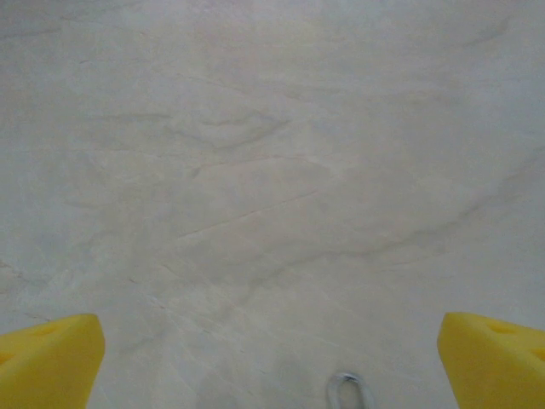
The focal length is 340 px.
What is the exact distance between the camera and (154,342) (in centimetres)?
19.7

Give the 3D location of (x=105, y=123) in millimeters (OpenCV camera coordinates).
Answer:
(-137, -69, 279)

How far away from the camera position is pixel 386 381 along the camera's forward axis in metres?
0.182

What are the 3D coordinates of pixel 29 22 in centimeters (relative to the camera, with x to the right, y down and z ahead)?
(-25.2, -19.4, 35.1)

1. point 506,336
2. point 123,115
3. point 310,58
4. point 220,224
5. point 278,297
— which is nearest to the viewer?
point 506,336

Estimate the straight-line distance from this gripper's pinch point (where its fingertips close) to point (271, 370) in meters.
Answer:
0.111

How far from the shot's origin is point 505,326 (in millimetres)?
80

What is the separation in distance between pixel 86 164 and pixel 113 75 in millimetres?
99

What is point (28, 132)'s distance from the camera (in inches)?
10.98

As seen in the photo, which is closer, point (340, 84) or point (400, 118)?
point (400, 118)

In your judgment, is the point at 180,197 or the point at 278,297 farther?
the point at 180,197

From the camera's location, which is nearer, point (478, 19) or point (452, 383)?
point (452, 383)

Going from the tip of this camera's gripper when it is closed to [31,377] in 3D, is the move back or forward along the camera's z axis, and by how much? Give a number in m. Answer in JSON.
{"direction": "back", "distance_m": 0.025}

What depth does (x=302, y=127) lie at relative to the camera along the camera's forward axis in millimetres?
268

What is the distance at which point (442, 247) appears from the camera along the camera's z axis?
216 mm

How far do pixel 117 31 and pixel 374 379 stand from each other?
37.8 centimetres

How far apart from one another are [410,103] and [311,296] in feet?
0.591

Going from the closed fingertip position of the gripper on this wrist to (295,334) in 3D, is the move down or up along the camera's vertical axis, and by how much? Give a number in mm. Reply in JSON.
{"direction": "down", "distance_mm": 40}

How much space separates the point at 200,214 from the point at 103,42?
226 millimetres

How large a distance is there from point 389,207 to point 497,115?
12.8 cm

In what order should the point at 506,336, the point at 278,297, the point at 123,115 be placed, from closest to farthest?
the point at 506,336, the point at 278,297, the point at 123,115

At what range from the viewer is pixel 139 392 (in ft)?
0.608

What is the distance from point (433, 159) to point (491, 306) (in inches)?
4.22

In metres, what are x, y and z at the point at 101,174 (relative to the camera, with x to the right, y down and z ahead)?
(-0.127, -0.024, 0.255)

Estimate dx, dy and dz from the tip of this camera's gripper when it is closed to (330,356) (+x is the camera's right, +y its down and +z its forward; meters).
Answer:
(0.035, 0.051, 0.097)

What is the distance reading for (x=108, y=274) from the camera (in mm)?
218

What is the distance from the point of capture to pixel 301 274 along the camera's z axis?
21.2 cm
